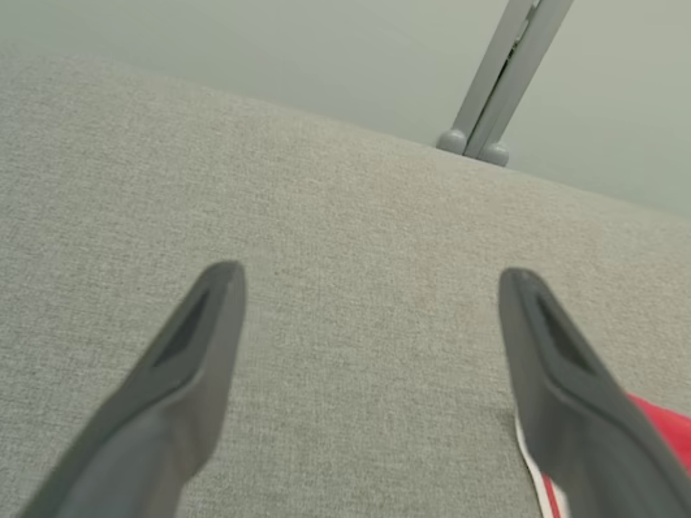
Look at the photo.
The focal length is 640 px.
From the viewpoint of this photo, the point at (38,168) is 34.0 cm away.
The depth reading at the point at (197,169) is 37.9 cm.
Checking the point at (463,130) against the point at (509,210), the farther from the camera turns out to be the point at (463,130).
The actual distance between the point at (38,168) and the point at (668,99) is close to 81.1 cm.
